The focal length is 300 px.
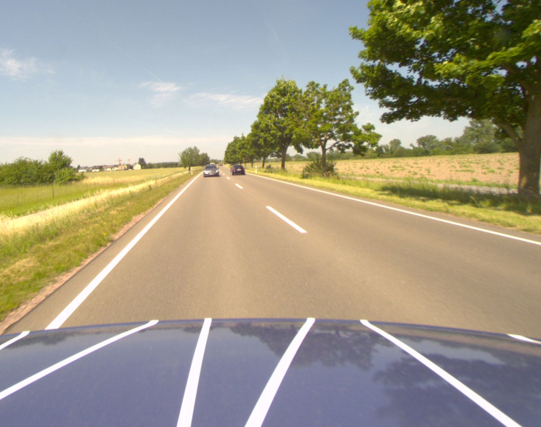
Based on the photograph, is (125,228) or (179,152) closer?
(125,228)

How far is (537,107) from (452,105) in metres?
2.72

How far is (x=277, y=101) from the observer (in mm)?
37319

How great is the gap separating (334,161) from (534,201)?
2115cm

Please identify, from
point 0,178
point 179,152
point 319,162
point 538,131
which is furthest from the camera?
point 179,152

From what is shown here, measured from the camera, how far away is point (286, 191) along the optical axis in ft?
56.1

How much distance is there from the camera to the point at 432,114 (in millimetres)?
13751

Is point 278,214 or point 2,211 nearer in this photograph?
point 278,214

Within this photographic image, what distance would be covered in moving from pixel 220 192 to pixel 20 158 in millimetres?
43208

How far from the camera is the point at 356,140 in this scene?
23.7 m

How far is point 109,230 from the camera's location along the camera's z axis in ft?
23.8

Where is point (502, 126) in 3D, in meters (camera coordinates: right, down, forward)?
(6.87, -2.75, 10.61)

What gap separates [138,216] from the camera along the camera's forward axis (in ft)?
30.6

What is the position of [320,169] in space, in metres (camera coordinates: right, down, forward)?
(4.32, -4.09, 29.02)

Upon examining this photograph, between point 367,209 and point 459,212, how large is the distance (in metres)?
2.37

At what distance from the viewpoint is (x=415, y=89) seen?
11.1 metres

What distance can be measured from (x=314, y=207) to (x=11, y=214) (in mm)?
18028

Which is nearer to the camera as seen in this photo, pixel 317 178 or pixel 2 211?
pixel 2 211

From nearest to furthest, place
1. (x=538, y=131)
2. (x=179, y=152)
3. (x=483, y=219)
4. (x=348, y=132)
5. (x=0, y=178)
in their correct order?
(x=483, y=219) → (x=538, y=131) → (x=348, y=132) → (x=0, y=178) → (x=179, y=152)

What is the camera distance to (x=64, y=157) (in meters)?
44.9

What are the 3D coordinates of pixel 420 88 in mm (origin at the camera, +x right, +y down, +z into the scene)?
(4949, -4301, 11080)

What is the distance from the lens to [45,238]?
6.41 meters

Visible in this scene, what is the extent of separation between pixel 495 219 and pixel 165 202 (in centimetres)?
1080
